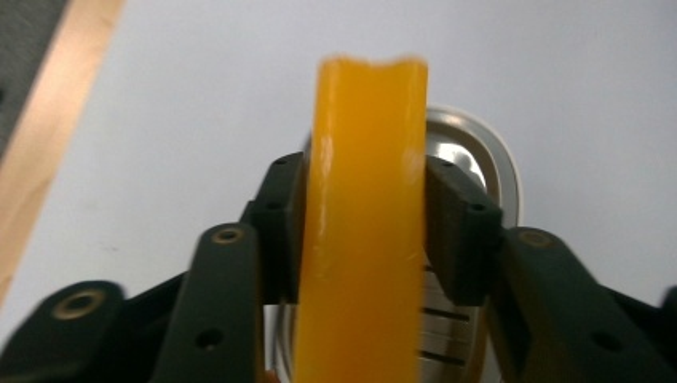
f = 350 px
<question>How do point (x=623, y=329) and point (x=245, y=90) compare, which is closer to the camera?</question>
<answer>point (x=623, y=329)</answer>
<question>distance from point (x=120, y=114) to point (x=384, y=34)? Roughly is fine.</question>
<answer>My estimate is 168 mm.</answer>
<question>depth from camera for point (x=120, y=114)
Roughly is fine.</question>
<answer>214 mm or so.</answer>
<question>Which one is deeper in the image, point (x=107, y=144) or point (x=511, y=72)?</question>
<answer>My answer is point (x=107, y=144).</answer>
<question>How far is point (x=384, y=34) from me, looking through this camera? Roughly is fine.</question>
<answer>Estimated at 197 mm.</answer>
